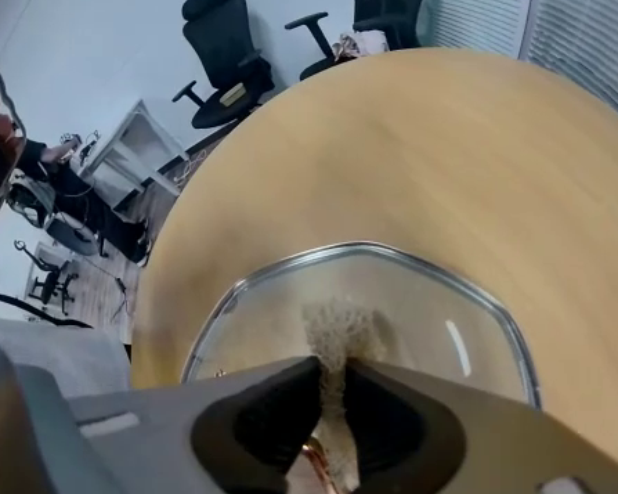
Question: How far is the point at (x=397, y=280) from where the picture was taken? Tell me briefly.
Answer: The point at (x=397, y=280) lies at roughly 6.2 inches from the camera.

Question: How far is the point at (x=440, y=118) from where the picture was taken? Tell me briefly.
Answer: The point at (x=440, y=118) lies at roughly 8.4 inches from the camera.

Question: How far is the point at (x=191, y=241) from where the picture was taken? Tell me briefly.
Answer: The point at (x=191, y=241) lies at roughly 10.3 inches from the camera.

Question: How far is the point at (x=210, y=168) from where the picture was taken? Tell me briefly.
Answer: The point at (x=210, y=168) lies at roughly 12.5 inches from the camera.

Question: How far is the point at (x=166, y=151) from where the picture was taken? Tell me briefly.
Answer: The point at (x=166, y=151) lies at roughly 70.7 inches from the camera.

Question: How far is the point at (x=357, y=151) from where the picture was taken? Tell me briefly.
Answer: The point at (x=357, y=151) lies at roughly 9.0 inches from the camera.

